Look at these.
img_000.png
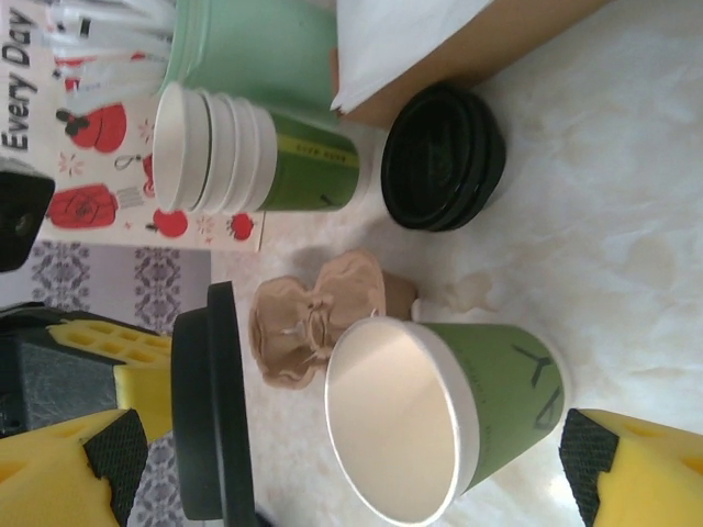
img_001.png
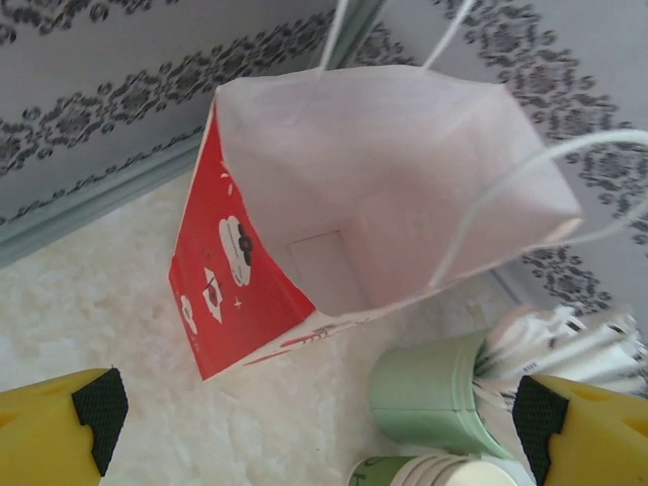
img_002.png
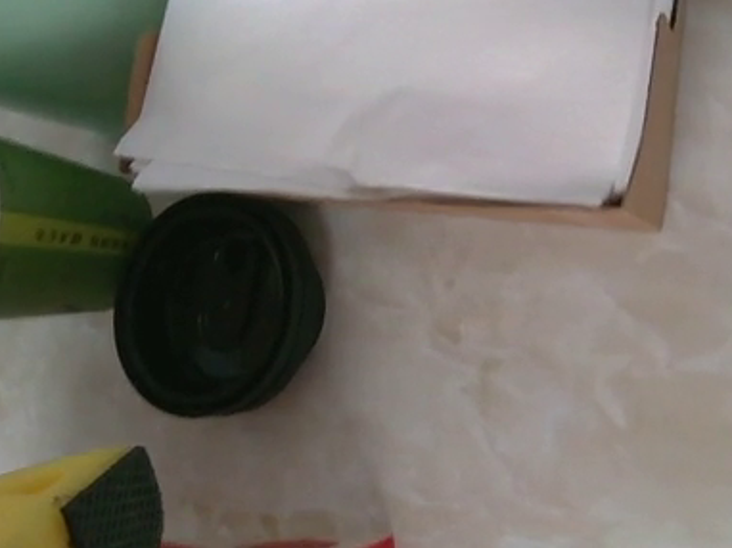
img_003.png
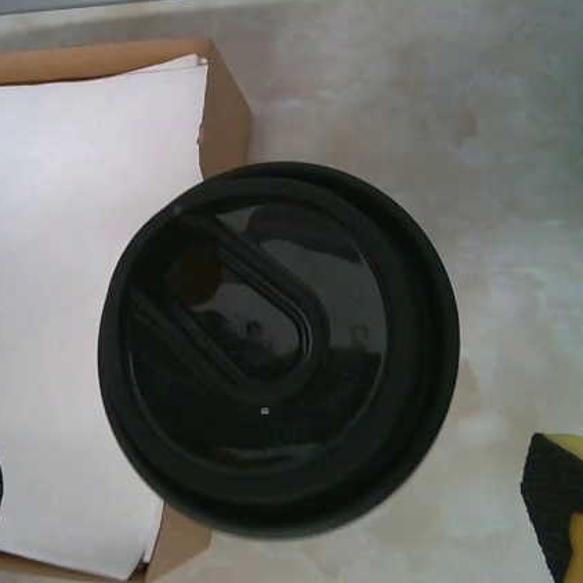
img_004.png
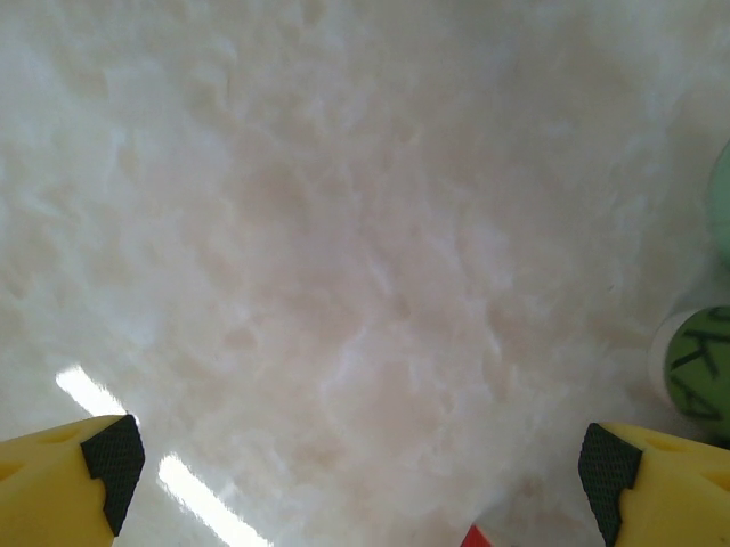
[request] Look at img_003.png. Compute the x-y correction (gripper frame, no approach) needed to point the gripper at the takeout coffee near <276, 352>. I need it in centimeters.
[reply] 0.3 cm right, 0.4 cm up.
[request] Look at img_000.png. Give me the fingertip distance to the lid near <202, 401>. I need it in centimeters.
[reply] 5.2 cm.
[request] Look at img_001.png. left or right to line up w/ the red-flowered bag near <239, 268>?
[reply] Left.
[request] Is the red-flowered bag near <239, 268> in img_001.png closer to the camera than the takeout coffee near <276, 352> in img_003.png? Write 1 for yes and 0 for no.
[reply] 0
